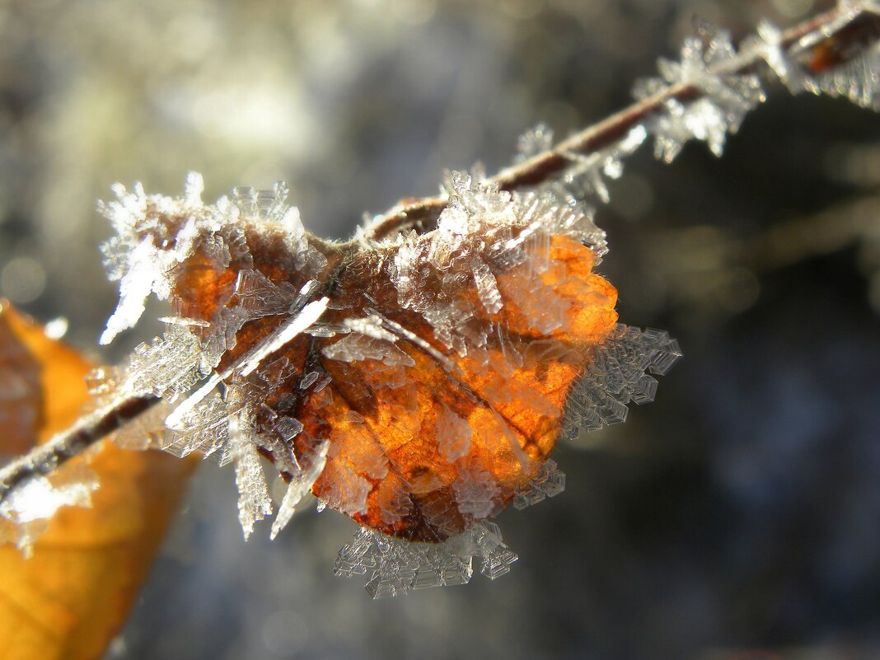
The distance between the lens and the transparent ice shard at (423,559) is 0.054 meters.
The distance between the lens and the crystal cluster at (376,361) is 0.051 meters.
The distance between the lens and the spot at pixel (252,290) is 0.051 meters.
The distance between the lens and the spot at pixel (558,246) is 0.051 meters.
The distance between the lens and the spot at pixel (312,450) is 0.052 meters.
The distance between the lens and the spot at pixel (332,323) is 0.052 meters.
